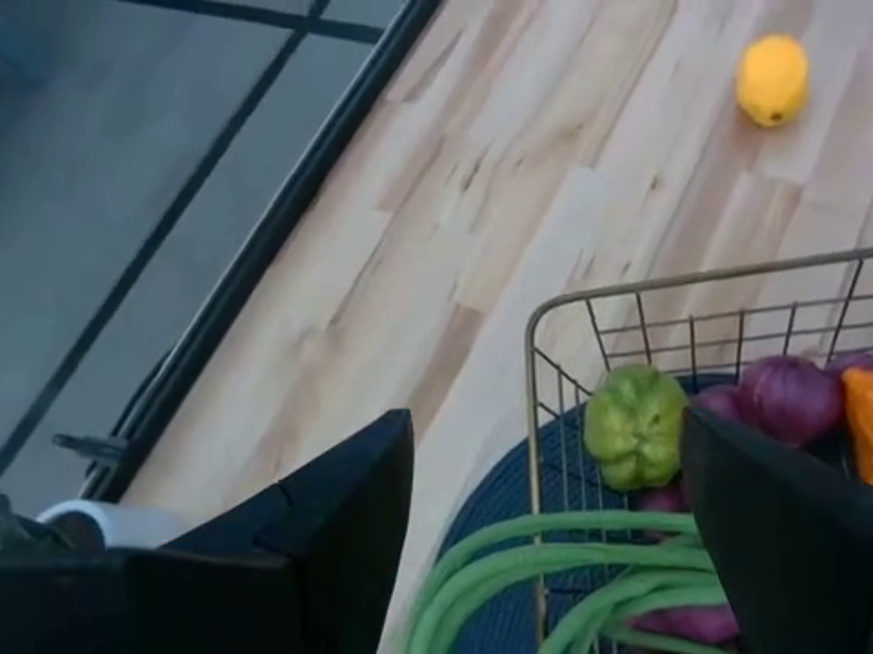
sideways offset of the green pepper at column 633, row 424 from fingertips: 0.06 m right
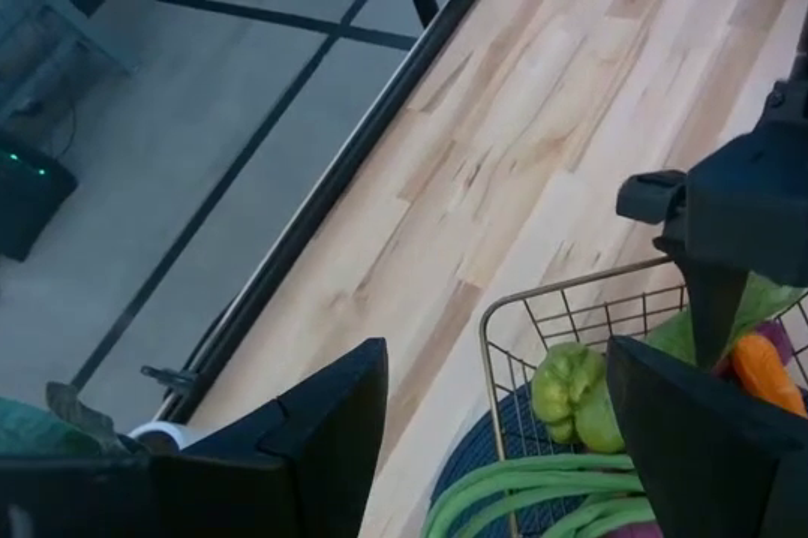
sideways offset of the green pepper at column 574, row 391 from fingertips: 0.07 m right
